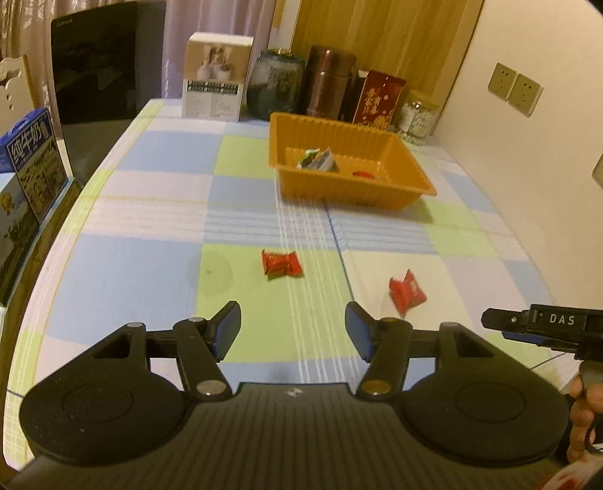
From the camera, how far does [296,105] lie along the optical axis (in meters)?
0.620

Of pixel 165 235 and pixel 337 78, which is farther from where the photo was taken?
pixel 337 78

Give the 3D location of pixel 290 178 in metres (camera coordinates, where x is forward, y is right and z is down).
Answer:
(0.400, -0.005, -0.086)

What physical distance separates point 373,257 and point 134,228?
32.3 cm

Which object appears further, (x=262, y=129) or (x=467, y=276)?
(x=262, y=129)

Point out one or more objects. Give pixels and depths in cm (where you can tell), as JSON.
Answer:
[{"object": "orange tray", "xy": [350, 188], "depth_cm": 41.3}, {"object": "counter", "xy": [150, 264], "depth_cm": 29.5}, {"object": "greenish packet", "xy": [323, 164]}]

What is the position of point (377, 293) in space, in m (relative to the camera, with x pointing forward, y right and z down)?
(0.336, 0.103, 0.067)

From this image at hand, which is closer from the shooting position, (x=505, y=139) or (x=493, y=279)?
(x=493, y=279)

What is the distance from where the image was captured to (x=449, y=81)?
66.8 centimetres

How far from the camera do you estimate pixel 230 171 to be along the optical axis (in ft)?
1.479

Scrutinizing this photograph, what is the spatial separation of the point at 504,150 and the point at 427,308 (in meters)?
0.509

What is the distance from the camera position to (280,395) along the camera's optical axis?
0.058 m

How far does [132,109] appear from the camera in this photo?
0.677 metres

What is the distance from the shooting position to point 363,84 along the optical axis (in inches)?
23.07

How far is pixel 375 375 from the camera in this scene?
0.066m

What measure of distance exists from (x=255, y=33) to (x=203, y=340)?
4.982 feet

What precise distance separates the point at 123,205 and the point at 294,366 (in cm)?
31.1

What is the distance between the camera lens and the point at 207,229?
0.351 m
